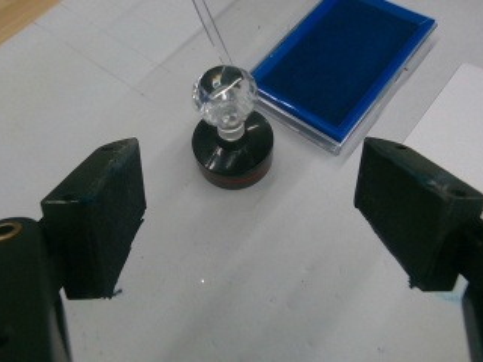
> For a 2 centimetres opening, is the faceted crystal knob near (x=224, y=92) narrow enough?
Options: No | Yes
No
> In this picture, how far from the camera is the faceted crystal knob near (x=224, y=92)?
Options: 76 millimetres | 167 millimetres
167 millimetres
